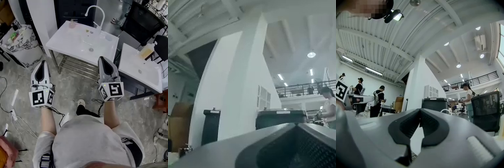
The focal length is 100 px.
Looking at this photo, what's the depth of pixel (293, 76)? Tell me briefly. Approximately 6.83 m.
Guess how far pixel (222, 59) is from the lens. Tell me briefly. Looks like 2.01 m.
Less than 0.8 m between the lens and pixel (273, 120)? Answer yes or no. No
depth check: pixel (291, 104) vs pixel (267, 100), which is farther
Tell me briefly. Pixel (291, 104) is farther.
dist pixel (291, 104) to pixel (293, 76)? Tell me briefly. It's about 1.98 m.
